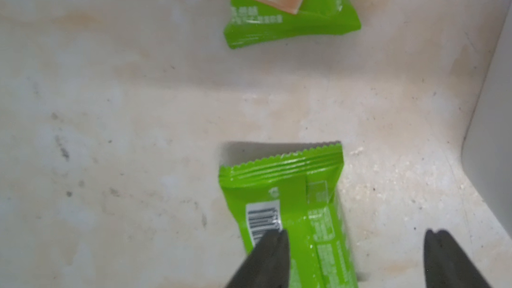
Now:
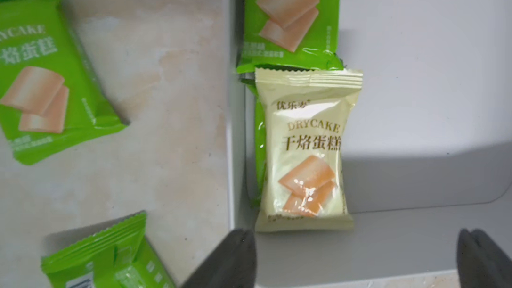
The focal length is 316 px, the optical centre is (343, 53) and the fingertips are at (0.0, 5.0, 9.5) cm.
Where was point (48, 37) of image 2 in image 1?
out of view
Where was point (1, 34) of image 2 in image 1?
out of view
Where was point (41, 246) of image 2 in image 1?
[217, 152]
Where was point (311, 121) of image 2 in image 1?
out of view
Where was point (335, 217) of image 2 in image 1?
out of view
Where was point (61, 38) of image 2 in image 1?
out of view
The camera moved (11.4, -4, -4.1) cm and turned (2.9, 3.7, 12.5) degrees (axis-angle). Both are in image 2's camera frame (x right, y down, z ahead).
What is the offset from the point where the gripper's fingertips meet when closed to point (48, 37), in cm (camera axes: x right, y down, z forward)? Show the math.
Match in image 1: out of view, so can't triangulate
Estimated depth ≈ 15.2 cm
Right of the camera = (x - centre x) · depth / focal length = (48 - 343) · 15.2 / 316 = -14.2 cm
Down from the camera = (y - centre y) · depth / focal length = (37 - 53) · 15.2 / 316 = -0.8 cm
From the fingertips = (right, down, depth) - fingertips = (-14.2, -0.8, 15.2) - (0.0, 5.0, 9.5) = (-14.2, -5.8, 5.7) cm
Would closing now pinch that exact spot? no
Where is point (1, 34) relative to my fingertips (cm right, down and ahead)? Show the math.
Match in image 1: out of view, so can't triangulate
Estimated depth ≈ 14.8 cm
Right of the camera = (x - centre x) · depth / focal length = (1 - 343) · 14.8 / 316 = -16.0 cm
Down from the camera = (y - centre y) · depth / focal length = (34 - 53) · 14.8 / 316 = -0.9 cm
From the fingertips = (right, down, depth) - fingertips = (-16.0, -0.9, 14.8) - (0.0, 5.0, 9.5) = (-16.0, -5.9, 5.3) cm
Would closing now pinch that exact spot? no
